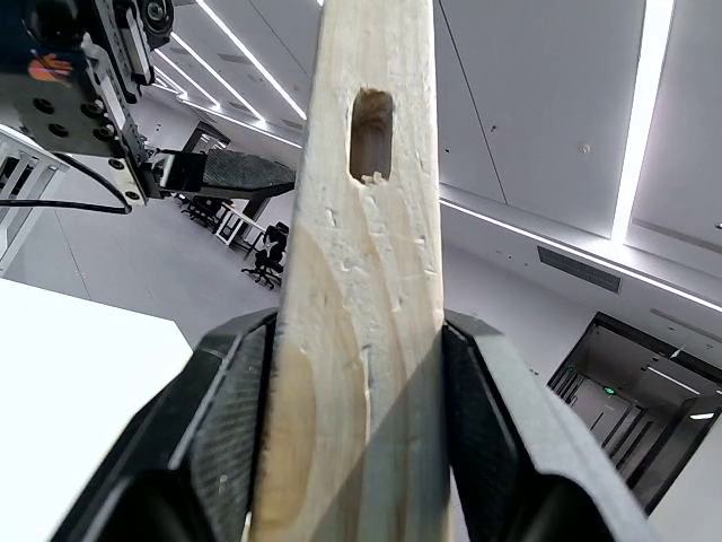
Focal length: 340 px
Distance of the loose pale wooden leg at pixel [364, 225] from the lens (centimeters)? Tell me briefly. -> Around 8.8 centimeters.
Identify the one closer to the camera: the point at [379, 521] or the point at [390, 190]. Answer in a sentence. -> The point at [379, 521] is nearer.
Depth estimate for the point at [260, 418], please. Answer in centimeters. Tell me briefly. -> Roughly 7.7 centimeters from the viewpoint.
